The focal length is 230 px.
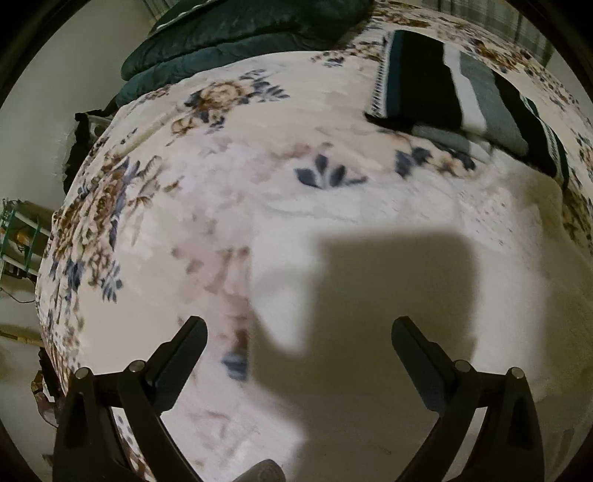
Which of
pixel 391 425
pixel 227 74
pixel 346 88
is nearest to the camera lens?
pixel 391 425

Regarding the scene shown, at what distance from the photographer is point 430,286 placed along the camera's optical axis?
14.3 centimetres

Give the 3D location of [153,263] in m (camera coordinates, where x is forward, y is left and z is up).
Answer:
(0.198, 0.147, -0.013)

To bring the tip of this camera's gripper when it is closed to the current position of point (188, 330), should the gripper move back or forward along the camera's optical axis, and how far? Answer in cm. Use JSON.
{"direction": "back", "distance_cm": 4.1}

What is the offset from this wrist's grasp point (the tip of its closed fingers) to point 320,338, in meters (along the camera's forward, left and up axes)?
(0.015, -0.015, -0.024)

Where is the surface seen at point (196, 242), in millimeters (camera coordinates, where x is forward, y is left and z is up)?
(196, 94, 8)

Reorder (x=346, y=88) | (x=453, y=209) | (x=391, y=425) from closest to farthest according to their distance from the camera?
1. (x=391, y=425)
2. (x=453, y=209)
3. (x=346, y=88)

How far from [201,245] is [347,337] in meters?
0.147

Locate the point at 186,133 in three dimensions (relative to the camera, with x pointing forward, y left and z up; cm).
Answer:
(26.7, 16.1, 16.9)

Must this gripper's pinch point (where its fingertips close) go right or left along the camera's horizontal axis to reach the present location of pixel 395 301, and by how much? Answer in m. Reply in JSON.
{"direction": "right", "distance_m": 0.067}

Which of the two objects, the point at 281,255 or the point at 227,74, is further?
the point at 227,74

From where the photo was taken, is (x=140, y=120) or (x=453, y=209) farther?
(x=140, y=120)

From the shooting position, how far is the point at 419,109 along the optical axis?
174mm

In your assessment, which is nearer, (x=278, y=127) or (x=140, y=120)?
(x=278, y=127)

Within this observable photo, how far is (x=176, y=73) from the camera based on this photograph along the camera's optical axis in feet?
1.288

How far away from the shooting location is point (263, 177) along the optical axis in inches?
8.26

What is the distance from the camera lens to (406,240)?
0.517 ft

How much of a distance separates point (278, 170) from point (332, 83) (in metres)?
0.173

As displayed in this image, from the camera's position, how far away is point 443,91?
0.547ft

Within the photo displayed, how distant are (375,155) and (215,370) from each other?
235 mm

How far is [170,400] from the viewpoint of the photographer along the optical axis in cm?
6.4

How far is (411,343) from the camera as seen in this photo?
0.277ft

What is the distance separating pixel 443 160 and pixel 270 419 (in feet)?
0.903

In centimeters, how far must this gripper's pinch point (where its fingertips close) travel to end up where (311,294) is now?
2.6

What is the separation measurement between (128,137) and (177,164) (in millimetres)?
253

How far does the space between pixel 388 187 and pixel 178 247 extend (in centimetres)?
20.0

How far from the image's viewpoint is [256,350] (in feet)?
0.499
